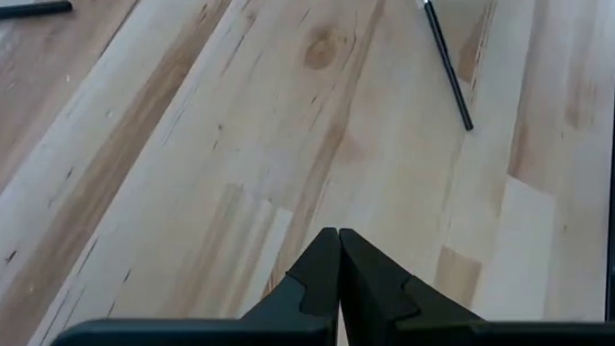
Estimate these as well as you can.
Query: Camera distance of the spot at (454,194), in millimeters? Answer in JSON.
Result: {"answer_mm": 236}
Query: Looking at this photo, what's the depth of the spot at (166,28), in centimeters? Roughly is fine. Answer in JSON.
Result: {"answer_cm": 22}
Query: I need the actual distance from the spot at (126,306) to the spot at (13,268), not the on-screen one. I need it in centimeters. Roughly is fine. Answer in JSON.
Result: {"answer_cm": 5}
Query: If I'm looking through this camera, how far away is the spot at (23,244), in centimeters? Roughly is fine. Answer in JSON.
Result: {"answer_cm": 16}
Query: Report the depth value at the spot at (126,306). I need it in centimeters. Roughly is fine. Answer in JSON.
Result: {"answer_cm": 17}
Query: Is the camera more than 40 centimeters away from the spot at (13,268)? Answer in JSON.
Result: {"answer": false}
